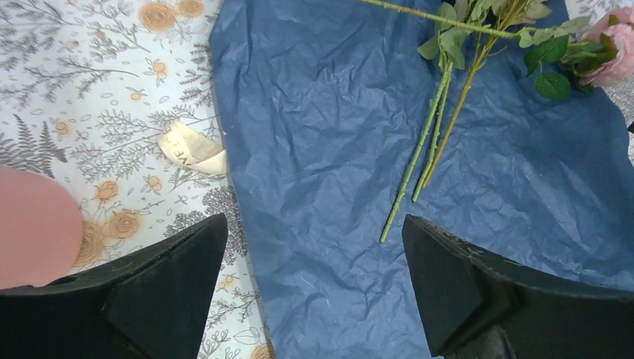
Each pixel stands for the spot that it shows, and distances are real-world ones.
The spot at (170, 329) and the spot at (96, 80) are 35.6 centimetres apart.
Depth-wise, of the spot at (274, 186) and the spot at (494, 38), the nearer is the spot at (274, 186).
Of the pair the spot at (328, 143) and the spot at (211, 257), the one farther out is the spot at (328, 143).
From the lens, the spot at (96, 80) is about 34.6 centimetres away.
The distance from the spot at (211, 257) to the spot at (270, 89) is 27.5 centimetres.
